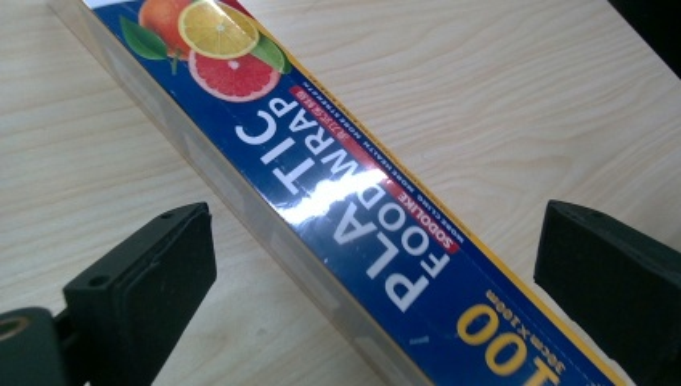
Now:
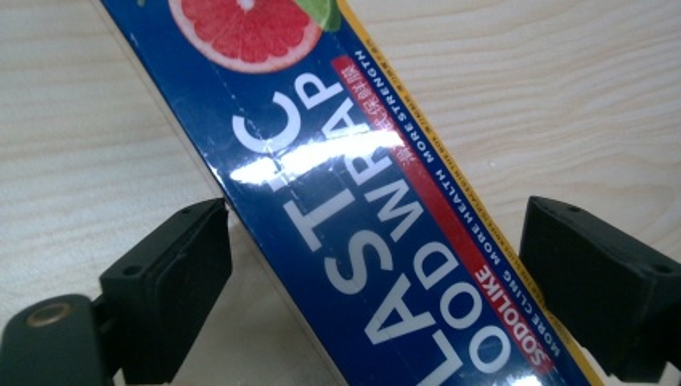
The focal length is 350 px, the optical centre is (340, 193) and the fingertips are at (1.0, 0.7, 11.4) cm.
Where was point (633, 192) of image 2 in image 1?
[539, 163]
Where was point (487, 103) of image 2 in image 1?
[413, 115]
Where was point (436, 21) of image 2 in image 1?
[365, 66]
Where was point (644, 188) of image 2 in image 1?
[547, 159]
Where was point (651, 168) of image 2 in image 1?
[550, 144]
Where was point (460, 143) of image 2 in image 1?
[398, 145]
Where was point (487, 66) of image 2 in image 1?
[408, 90]
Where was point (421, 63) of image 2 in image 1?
[360, 95]
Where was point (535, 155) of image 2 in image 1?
[457, 146]
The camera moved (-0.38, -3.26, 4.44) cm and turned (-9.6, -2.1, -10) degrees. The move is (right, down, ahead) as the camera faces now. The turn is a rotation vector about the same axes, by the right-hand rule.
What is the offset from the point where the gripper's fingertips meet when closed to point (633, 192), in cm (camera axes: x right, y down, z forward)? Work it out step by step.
Same point in image 1: (539, 163)
Lens distortion: small
With the camera's turn undone = (539, 163) rotated by (9.6, 2.1, 10) degrees = (568, 140)
Disparity in x = 568 - 633 = -65 px
Pixels from centre = 568 - 340 = 228 px
Depth = (focal length * move right - pixels from centre * move ahead) / disparity = (350 * (-0.38) - 228 * 4.44) / (-65) = (-133 - 1012.32) / (-65) = -1145.32 / (-65) = 17.6 cm
Right of the camera ≈ 14.9 cm
Down from the camera ≈ -0.1 cm
Offset = (right, down, depth) - fingertips = (14.9, -0.1, 17.6) - (1.0, 0.7, 11.4) = (13.9, -0.8, 6.2) cm
If I closed now, would that point be between the fingertips? no
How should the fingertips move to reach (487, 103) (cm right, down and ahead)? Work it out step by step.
Same point in image 1: (413, 115)
Lens distortion: small
With the camera's turn undone = (413, 115) rotated by (9.6, 2.1, 10) degrees = (449, 66)
Disparity in x = 449 - 487 = -38 px
Pixels from centre = 449 - 340 = 109 px
Depth = (focal length * move right - pixels from centre * move ahead) / disparity = (350 * (-0.38) - 109 * 4.44) / (-38) = (-133 - 483.96) / (-38) = -616.96 / (-38) = 16.2 cm
Right of the camera = (x - centre x) * depth / focal length = (487 - 340) * 16.2 / 350 = 6.8 cm
Down from the camera = (y - centre y) * depth / focal length = (103 - 193) * 16.2 / 350 = -4.2 cm
Offset = (right, down, depth) - fingertips = (6.8, -4.2, 16.2) - (1.0, 0.7, 11.4) = (5.8, -4.9, 4.8) cm
If I closed now, would that point be between the fingertips? no
